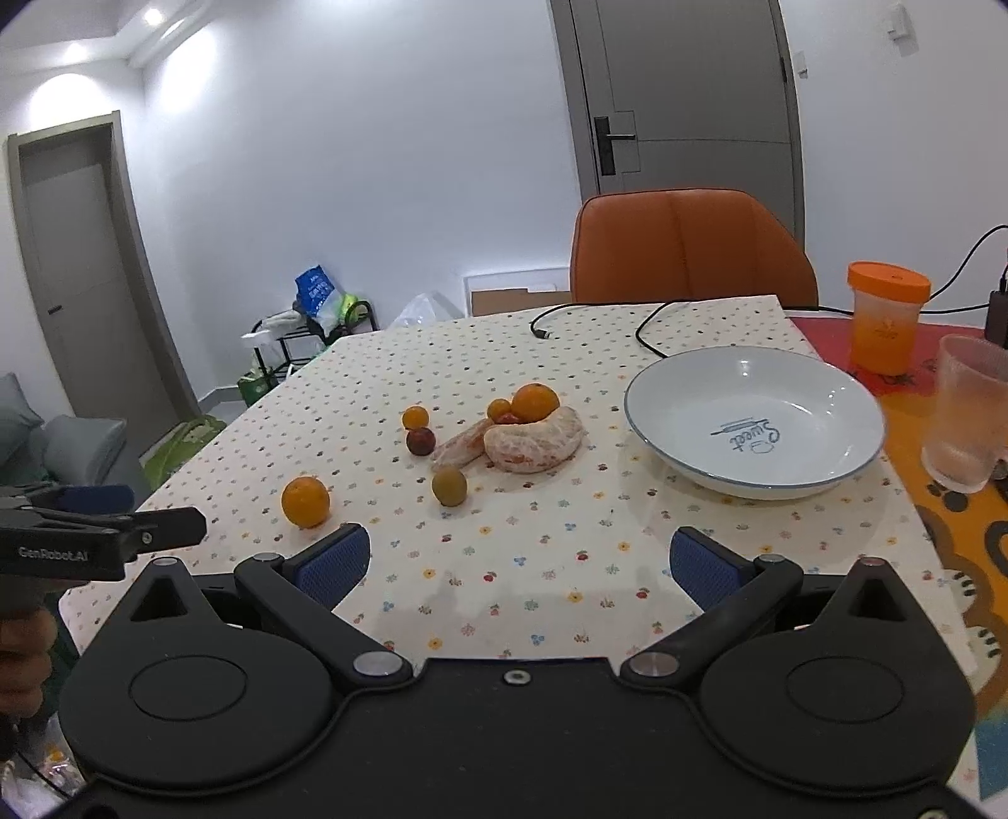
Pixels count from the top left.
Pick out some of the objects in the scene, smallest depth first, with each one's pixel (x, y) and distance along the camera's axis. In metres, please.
1. orange fruit: [305, 500], 0.320 m
2. green round fruit: [449, 485], 0.327 m
3. white plate: [753, 423], 0.350 m
4. orange lidded container: [889, 300], 0.354 m
5. dark red fruit: [421, 441], 0.393 m
6. orange fruit: [533, 402], 0.394 m
7. orange fruit: [498, 407], 0.414 m
8. orange fruit: [416, 417], 0.426 m
9. brown leather chair: [656, 246], 0.755 m
10. gray door: [678, 93], 1.358 m
11. blue plastic bag: [320, 300], 1.919 m
12. green bag: [252, 386], 2.114 m
13. green bag: [192, 436], 2.206 m

